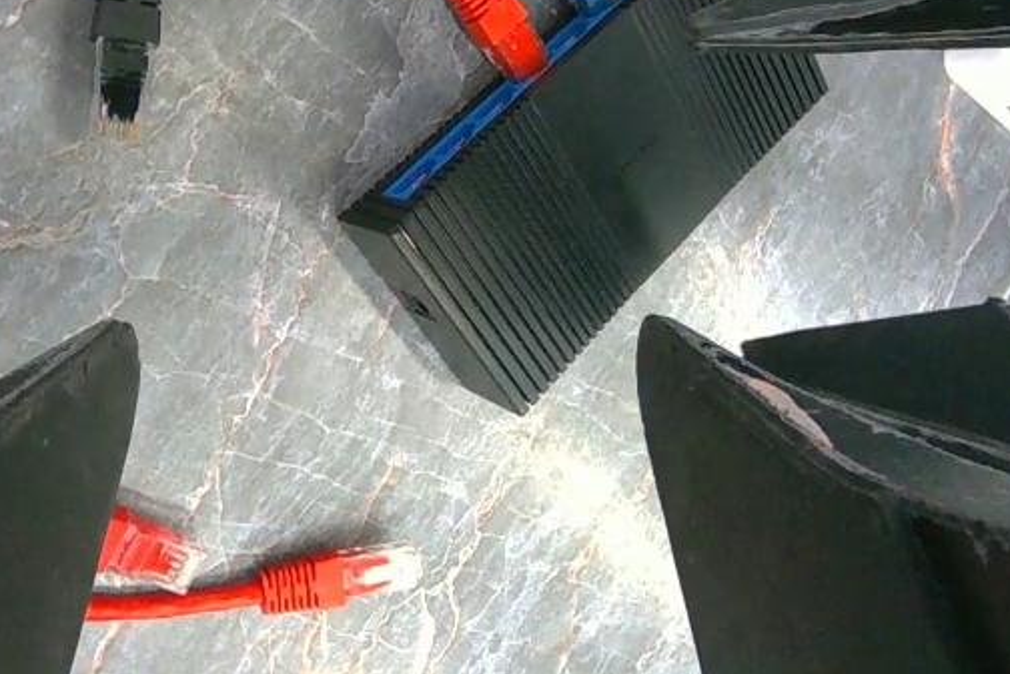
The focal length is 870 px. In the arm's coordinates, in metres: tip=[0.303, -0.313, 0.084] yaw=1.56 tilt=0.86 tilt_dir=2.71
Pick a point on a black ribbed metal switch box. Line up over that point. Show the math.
Black ribbed metal switch box: at (532, 215)
Where the gripper would land: (257, 273)
Offset right in the image ~ 0.064 m
Offset up in the image ~ 0.014 m
Image right, in the arm's axes = (cos(yaw), sin(yaw)) = (cos(1.56), sin(1.56)) = (0.011, 1.000)
Image up, in the arm's axes = (-sin(yaw), cos(yaw)) = (-1.000, 0.011)
Move = offset right * image right + offset up * image up = 0.064 * (0.011, 1.000) + 0.014 * (-1.000, 0.011) = (-0.013, 0.064) m
Target = tip + move = (0.303, -0.313) + (-0.013, 0.064) = (0.290, -0.249) m
Distance to move = sqrt((-0.013)**2 + 0.064**2) = 0.065 m
Lined up before moving (within 0.02 m)? 0.065 >= 0.02, so no
